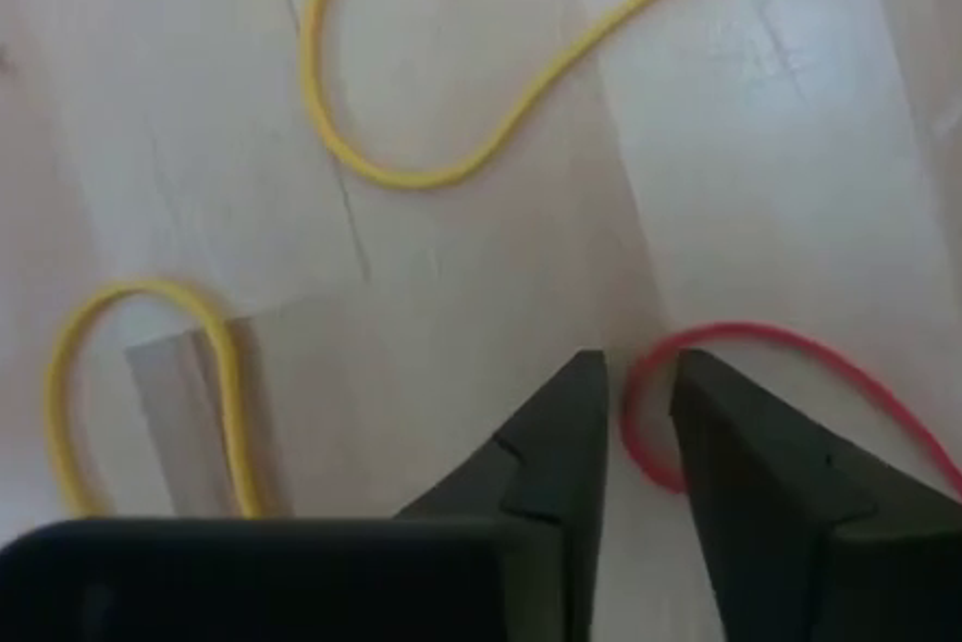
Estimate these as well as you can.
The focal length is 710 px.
### In this picture, the red strip is left of the gripper or right?
right

### Vertically, in the gripper's view, how far is the red strip from the jaws' center line? (in mm)
up: 8 millimetres

